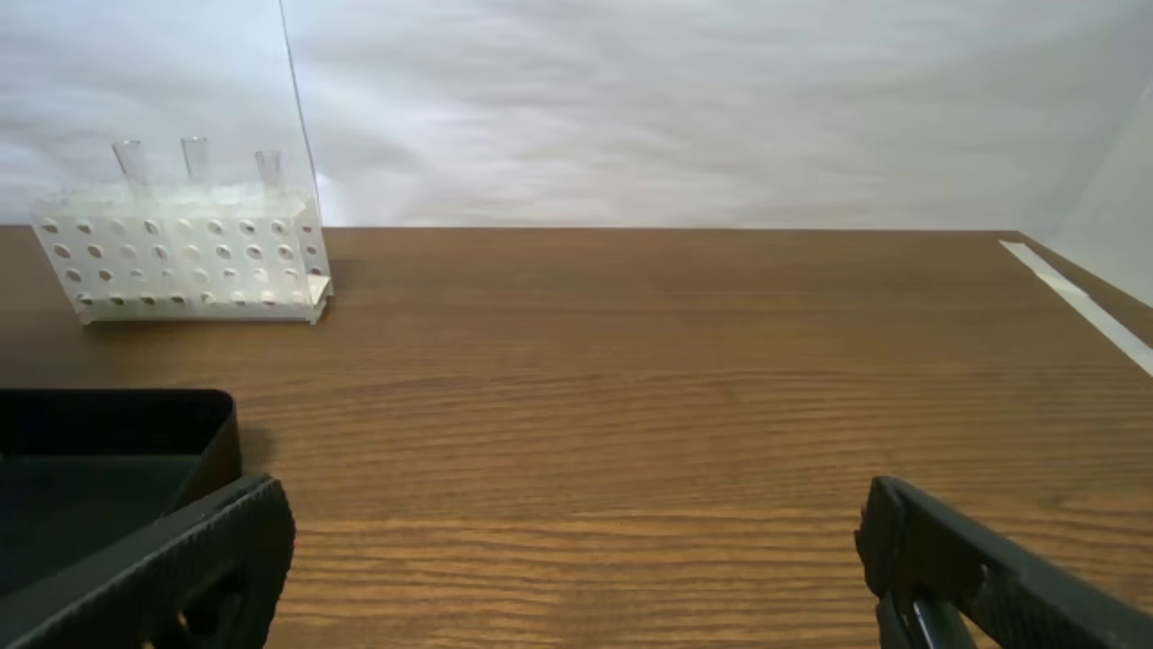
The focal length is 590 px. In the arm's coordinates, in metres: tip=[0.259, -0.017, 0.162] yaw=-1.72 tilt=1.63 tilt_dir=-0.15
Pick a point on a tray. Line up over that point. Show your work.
Tray: pixel (108, 449)
Where the gripper would land: below the picture
Error right in the picture ≈ -0.269 m
Error up in the picture ≈ 0.160 m
Picture right, in the arm's axes = (cos(yaw), sin(yaw)) = (cos(-1.72), sin(-1.72)) = (-0.149, -0.989)
Picture up, in the arm's axes = (-sin(yaw), cos(yaw)) = (0.989, -0.149)
Move = error right × picture right + error up × picture up = -0.269 × (-0.149, -0.989) + 0.160 × (0.989, -0.149) = (0.198, 0.242) m
New position = tip + move = (0.259, -0.017) + (0.198, 0.242) = (0.457, 0.225) m
Length of the move = √(0.198² + 0.242²) = 0.313 m
Already lined up (within 0.02 m)? 0.313 ≥ 0.02, so no
